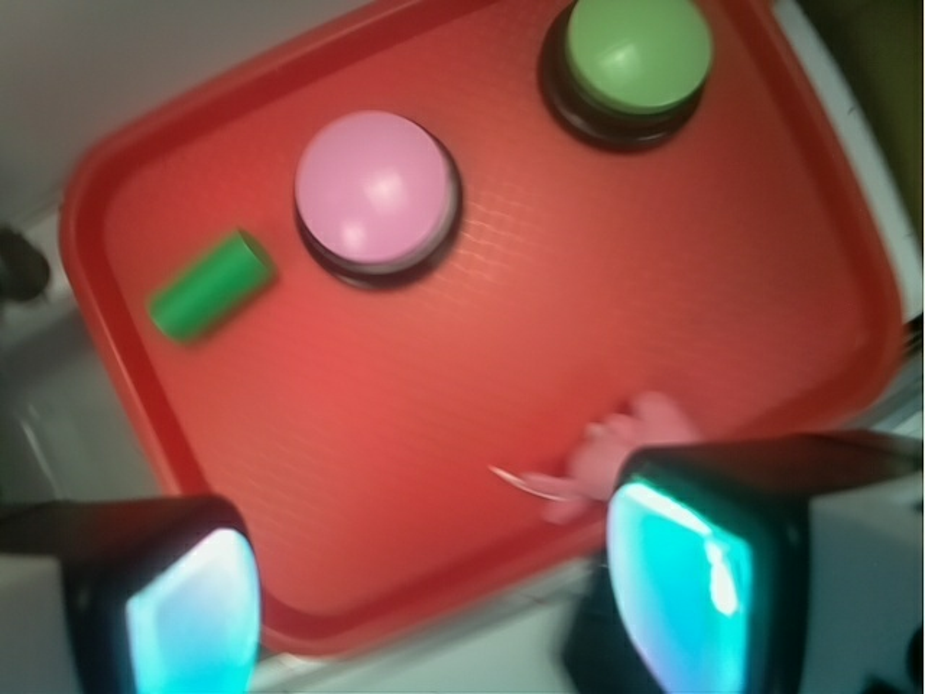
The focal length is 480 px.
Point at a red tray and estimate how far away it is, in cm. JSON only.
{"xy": [477, 362], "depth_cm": 25.6}
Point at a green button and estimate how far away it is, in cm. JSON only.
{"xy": [632, 65], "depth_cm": 21.4}
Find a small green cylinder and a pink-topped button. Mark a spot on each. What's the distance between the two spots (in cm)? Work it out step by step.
Small green cylinder: pixel (211, 286), depth ≈ 23.7 cm
Pink-topped button: pixel (376, 195), depth ≈ 21.2 cm
Gap across the image ≈ 9.4 cm
Depth gap = 23.7 − 21.2 = 2.5 cm
Straight-line distance = √(gap across the image² + depth gap²) = √(9.4² + 2.5²) = 9.7 cm
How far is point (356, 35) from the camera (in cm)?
24.6
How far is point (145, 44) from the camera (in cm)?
21.9
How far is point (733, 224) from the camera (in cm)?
25.3
